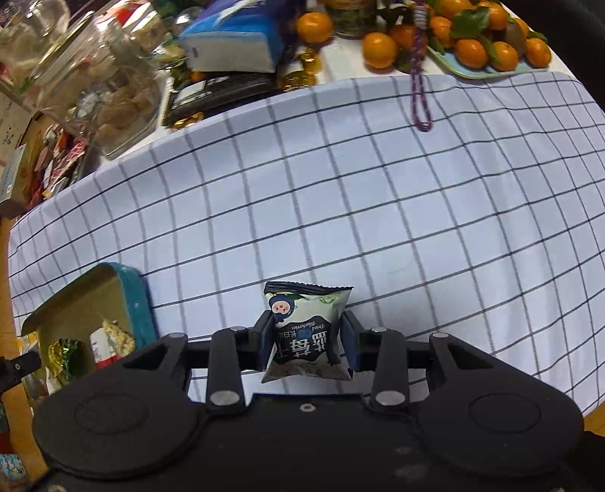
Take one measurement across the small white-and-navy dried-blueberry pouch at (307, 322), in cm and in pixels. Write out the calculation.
Actual size ≈ 4.7 cm
Endpoints: (306, 375), (308, 284)
Size in pixels = √((308 − 306)² + (375 − 284)²) = 91 px
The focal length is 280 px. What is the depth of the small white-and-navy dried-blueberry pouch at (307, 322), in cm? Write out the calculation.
Depth = focal length × actual size / size in pixels = 280 × 4.7 / 91 = 14.5 cm
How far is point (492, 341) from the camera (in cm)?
18.0
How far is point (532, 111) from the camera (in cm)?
21.9
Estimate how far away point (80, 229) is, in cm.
26.1
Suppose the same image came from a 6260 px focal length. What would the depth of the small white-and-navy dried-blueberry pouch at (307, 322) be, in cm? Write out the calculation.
Depth = focal length × actual size / size in pixels = 6260 × 4.7 / 91 = 323.3 cm
